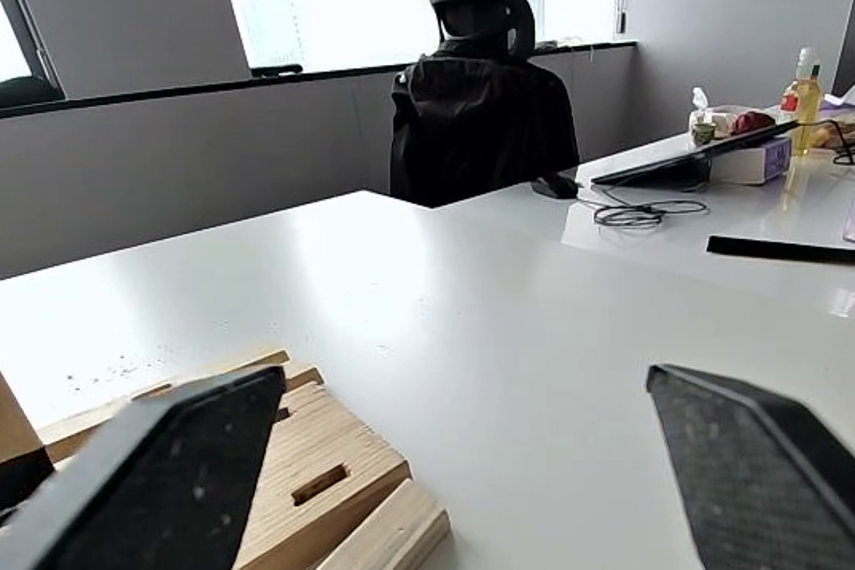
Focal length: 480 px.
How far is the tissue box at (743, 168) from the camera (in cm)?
85.9
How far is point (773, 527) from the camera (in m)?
0.064
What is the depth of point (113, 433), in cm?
6.5
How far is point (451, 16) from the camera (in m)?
1.072
